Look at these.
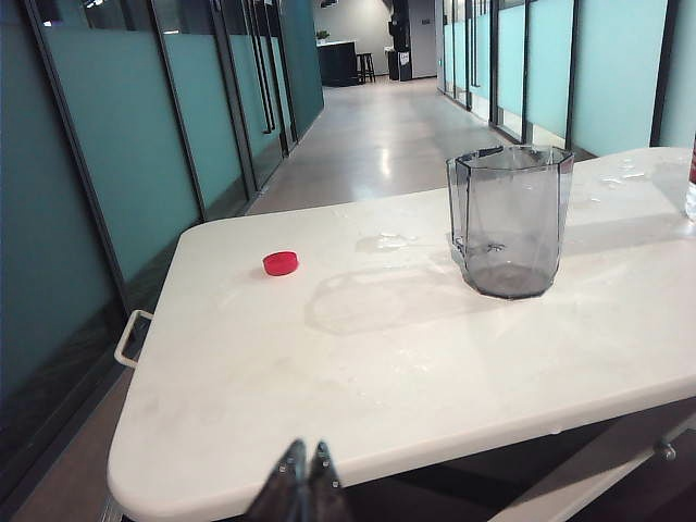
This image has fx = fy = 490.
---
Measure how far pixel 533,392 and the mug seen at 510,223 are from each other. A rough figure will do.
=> Approximately 122 millimetres.
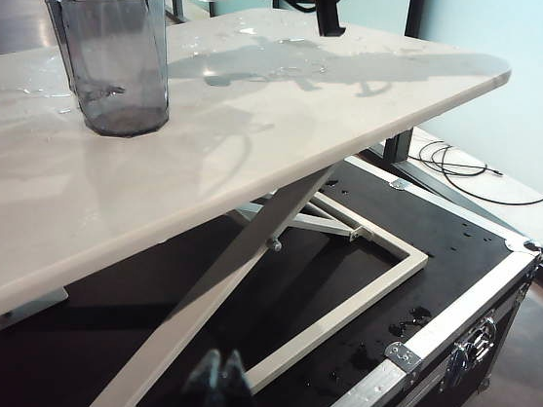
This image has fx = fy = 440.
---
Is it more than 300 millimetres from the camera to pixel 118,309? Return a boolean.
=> True
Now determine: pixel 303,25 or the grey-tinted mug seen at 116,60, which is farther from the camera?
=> Pixel 303,25.
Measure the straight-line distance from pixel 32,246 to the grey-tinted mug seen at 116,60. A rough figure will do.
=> Approximately 151 millimetres.
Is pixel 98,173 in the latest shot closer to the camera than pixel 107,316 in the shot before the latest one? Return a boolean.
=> True
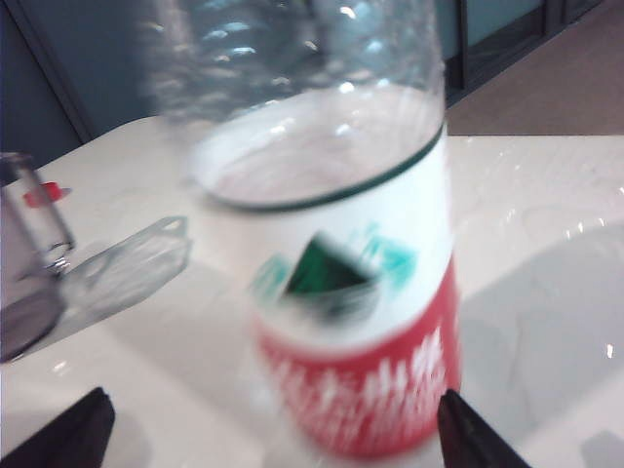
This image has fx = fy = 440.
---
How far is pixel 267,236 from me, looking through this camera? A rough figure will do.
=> Approximately 93 millimetres.
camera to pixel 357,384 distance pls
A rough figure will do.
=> Approximately 116 millimetres.
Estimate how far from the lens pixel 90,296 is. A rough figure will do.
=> Approximately 304 millimetres.
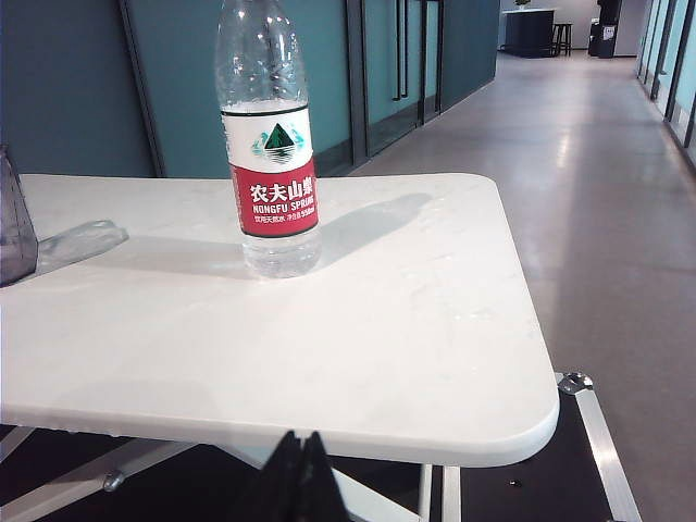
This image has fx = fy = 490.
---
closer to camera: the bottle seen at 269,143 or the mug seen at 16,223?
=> The bottle.
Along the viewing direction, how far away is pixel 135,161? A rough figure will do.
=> Approximately 2001 millimetres.
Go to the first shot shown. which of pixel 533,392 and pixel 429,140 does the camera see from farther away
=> Pixel 429,140.
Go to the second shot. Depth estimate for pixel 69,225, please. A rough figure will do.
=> Approximately 261 millimetres.
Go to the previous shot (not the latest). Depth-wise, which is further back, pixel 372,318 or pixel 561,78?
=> Pixel 561,78.
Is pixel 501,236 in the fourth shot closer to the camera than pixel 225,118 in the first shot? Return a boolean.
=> True
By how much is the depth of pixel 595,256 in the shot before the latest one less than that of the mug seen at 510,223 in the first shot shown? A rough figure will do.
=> 117 millimetres.
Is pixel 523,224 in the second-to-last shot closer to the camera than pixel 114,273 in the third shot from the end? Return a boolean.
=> True
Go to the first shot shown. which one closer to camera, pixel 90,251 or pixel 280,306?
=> Pixel 280,306.
